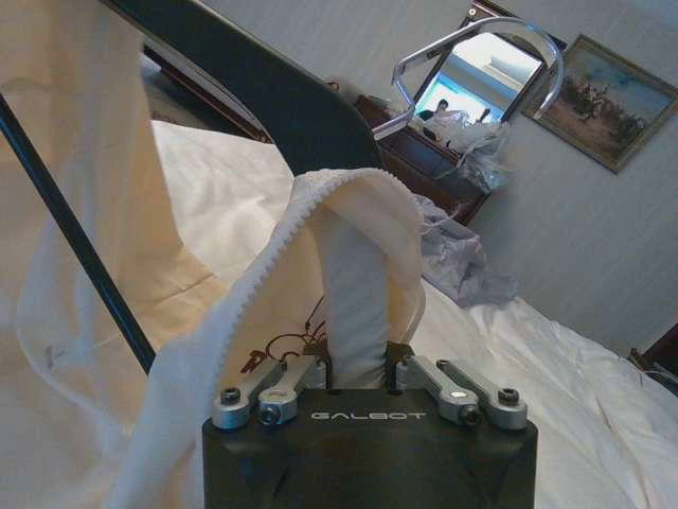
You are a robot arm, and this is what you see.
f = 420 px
[INFO] lens-to-surface at (57, 471) distance: 8.5 inches
[INFO] the surface at (478, 323) range from camera: 35.9 inches
[INFO] camera depth of the surface at (587, 397): 35.5 inches
[INFO] the surface at (473, 284) depth: 41.1 inches
[INFO] spatial distance the surface at (570, 288) to the surface at (478, 323): 105.9 inches
